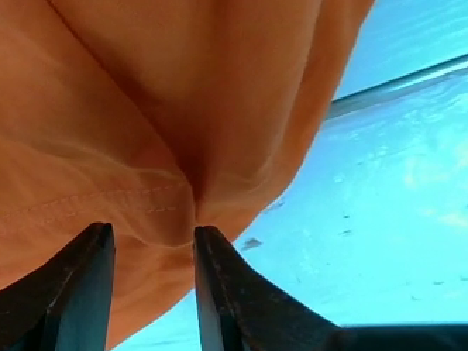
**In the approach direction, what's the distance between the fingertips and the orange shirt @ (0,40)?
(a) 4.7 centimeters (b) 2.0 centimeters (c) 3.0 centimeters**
(b) 2.0 centimeters

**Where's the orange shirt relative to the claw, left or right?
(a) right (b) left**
(b) left

